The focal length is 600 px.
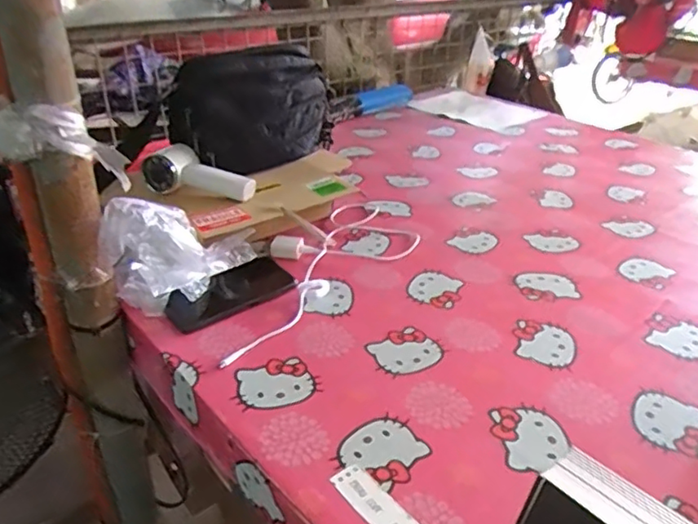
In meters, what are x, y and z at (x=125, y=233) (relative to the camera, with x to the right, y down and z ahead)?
(-0.259, -0.034, 0.698)

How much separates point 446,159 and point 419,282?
1.705 ft

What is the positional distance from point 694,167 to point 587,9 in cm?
105.1

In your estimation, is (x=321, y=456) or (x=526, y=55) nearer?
(x=321, y=456)

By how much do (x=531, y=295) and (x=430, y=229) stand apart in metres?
0.22

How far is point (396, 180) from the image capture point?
3.733 feet

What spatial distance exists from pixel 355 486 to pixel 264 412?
0.408ft

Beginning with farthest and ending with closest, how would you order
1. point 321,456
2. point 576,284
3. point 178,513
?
point 178,513
point 576,284
point 321,456

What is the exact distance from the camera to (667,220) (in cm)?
99.3

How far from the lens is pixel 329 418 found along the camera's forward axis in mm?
594

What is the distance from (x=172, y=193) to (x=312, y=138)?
10.19 inches

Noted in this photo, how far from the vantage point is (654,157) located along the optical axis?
127.3cm

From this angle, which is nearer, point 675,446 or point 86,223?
point 675,446

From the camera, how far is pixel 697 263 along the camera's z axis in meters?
0.87

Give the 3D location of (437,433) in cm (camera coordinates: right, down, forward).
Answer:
(8.6, 16.7, 57.8)

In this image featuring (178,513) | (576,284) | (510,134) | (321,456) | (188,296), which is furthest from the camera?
(510,134)

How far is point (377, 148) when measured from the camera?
4.329 feet

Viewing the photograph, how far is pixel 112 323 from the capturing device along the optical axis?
0.72 metres

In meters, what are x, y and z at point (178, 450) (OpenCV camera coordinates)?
(-0.427, 0.474, 1.507)

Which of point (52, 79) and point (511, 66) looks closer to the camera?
point (52, 79)

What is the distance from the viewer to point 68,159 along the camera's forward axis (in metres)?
0.61

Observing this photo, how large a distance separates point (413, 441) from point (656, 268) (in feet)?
1.65

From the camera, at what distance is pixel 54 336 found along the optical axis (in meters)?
0.75
